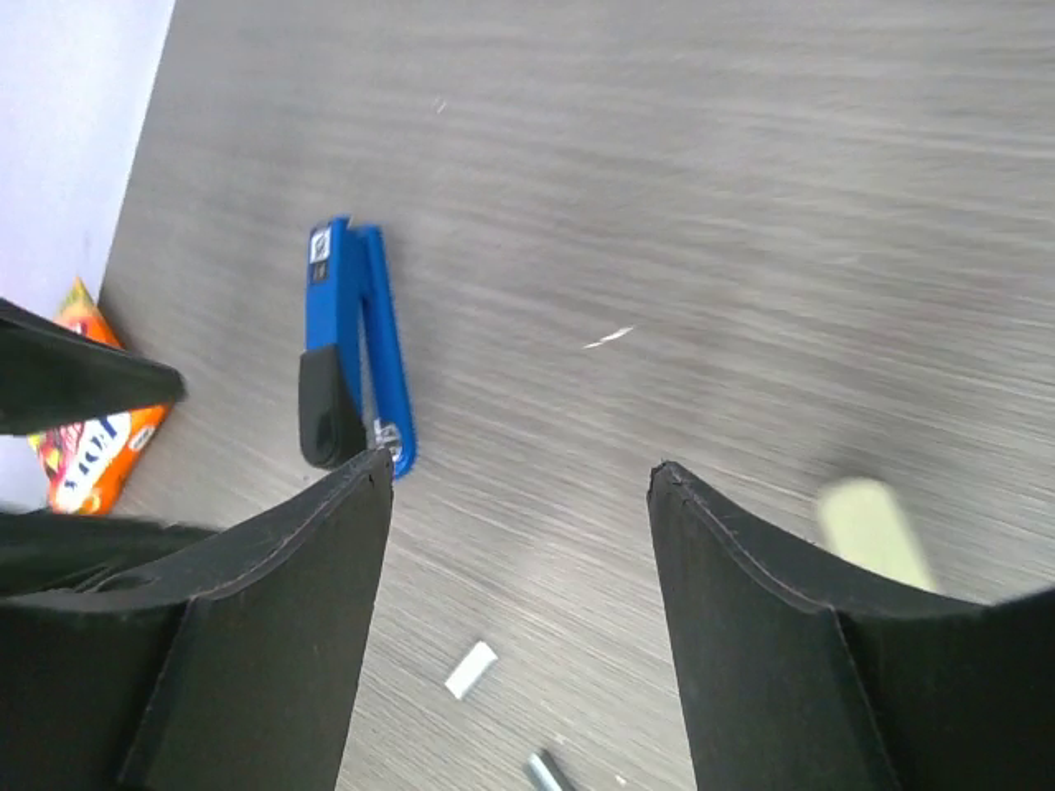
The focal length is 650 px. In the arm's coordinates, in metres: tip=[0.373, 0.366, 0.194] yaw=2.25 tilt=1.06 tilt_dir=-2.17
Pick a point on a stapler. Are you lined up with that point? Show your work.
Stapler: pixel (350, 292)
Where the gripper would land if lowered vertically: (689, 473)
Error right in the image ≈ -0.174 m
Error up in the image ≈ 0.098 m
Image right, in the arm's axes = (cos(yaw), sin(yaw)) = (cos(2.25), sin(2.25)) = (-0.628, 0.778)
Image up, in the arm's axes = (-sin(yaw), cos(yaw)) = (-0.778, -0.628)
Move = error right × image right + error up × image up = -0.174 × (-0.628, 0.778) + 0.098 × (-0.778, -0.628) = (0.033, -0.197) m
Goal = tip + move = (0.373, 0.366) + (0.033, -0.197) = (0.406, 0.169) m
Distance to move = √(0.033² + (-0.197)²) = 0.200 m
Lined up (within 0.02 m)? 0.200 ≥ 0.02, so no
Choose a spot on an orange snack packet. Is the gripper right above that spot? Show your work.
Orange snack packet: pixel (89, 457)
Where the gripper would land if lowered vertically: (689, 473)
Error right in the image ≈ -0.417 m
Error up in the image ≈ 0.007 m
Image right, in the arm's axes = (cos(yaw), sin(yaw)) = (cos(2.25), sin(2.25)) = (-0.628, 0.778)
Image up, in the arm's axes = (-sin(yaw), cos(yaw)) = (-0.778, -0.628)
Move = error right × image right + error up × image up = -0.417 × (-0.628, 0.778) + 0.007 × (-0.778, -0.628) = (0.256, -0.329) m
Goal = tip + move = (0.373, 0.366) + (0.256, -0.329) = (0.629, 0.037) m
Distance to move = √(0.256² + (-0.329)²) = 0.417 m
Lined up (within 0.02 m)? 0.417 ≥ 0.02, so no
